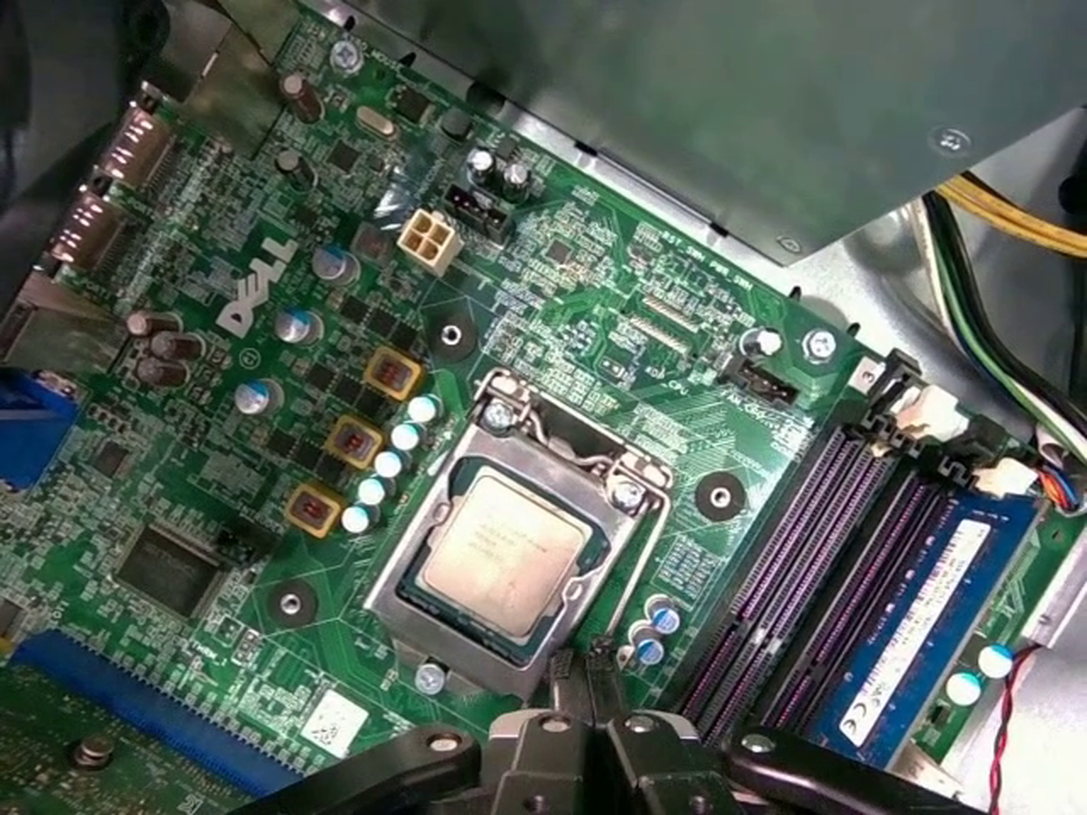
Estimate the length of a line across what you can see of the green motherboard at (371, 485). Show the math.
Actual size ≈ 16.0 cm
Edges: (227, 729), (564, 163)
Apparent size = √((564 - 227)² + (729 - 163)²) = 659 px
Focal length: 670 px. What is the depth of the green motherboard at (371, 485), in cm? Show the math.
Distance from the camera = focal length · actual size / apparent size = 670 · 16.0 / 659 = 16.3 cm
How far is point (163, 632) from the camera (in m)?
0.16
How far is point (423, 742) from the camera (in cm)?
9.8
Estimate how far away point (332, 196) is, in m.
0.16
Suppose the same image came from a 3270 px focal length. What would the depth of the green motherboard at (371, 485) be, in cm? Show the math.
Distance from the camera = focal length · actual size / apparent size = 3270 · 16.0 / 659 = 79.4 cm
